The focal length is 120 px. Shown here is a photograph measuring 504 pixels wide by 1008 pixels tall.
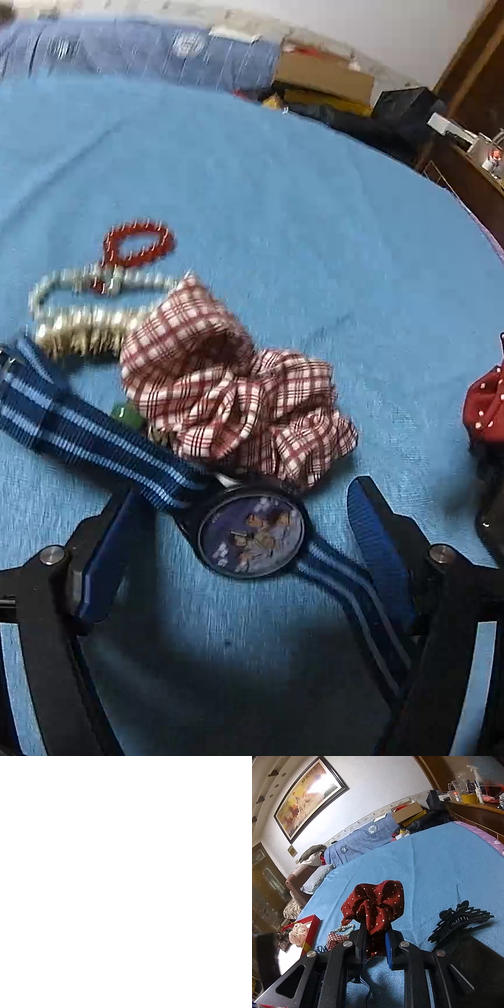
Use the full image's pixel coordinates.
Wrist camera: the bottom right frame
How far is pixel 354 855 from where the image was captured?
1761mm

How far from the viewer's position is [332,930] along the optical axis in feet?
0.97

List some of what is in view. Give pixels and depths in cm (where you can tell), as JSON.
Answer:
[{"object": "dark red polka-dot scrunchie", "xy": [376, 899], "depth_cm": 10.6}, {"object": "wooden shelf", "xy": [492, 810]}]

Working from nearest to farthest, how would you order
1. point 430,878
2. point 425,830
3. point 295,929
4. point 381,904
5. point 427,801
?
1. point 381,904
2. point 430,878
3. point 295,929
4. point 425,830
5. point 427,801

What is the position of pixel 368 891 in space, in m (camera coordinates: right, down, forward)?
(-0.009, 0.009, 0.109)

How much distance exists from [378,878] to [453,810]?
98.4 centimetres

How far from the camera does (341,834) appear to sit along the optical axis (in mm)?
1953

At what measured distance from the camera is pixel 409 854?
42.3cm

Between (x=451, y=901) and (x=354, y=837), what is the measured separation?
5.766ft

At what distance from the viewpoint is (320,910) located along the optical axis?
428mm

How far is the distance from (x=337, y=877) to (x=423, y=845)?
472 mm

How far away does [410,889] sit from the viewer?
28.0cm

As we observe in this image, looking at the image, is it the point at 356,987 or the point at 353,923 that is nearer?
the point at 356,987

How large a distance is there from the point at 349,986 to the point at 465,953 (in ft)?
0.65

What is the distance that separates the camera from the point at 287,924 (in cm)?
247.8

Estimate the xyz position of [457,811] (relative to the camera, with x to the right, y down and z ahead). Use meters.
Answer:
(0.621, -0.557, 0.645)

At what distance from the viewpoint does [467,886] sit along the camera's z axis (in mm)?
193

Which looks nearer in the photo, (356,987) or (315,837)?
(356,987)
